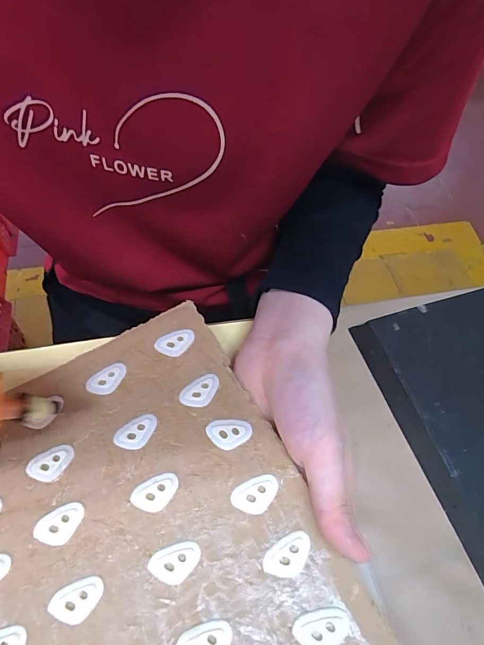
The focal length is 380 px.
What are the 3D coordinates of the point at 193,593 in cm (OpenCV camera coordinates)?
(-2.4, 13.4, 18.6)

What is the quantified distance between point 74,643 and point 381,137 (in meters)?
0.357

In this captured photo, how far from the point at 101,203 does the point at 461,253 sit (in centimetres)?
126.7

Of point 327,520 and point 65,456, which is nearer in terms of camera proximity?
point 327,520

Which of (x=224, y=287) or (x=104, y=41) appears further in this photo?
(x=224, y=287)

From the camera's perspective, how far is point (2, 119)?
23.3 centimetres

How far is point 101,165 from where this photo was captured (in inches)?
10.17

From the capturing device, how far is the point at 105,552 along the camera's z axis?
0.642ft

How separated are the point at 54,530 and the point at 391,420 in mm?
217

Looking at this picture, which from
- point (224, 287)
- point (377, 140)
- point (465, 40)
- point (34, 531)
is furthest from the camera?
point (224, 287)

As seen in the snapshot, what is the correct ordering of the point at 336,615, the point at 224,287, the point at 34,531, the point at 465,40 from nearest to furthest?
1. the point at 336,615
2. the point at 34,531
3. the point at 465,40
4. the point at 224,287

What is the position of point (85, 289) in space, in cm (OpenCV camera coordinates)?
(-17.4, -3.7, 41.9)

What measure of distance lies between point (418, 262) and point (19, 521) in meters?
1.300

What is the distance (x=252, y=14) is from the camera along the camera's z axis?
0.605 feet

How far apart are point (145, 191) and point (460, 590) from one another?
12.54 inches

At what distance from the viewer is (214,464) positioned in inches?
8.41

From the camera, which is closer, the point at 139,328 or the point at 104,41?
the point at 104,41

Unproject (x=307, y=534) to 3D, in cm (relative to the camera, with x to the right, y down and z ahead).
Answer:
(3.3, 10.9, 19.4)

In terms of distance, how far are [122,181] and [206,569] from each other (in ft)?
0.800

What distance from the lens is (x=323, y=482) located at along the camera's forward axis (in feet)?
0.627

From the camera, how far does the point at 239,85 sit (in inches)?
8.11

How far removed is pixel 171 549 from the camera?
0.640 feet

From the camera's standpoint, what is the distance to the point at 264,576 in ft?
0.613
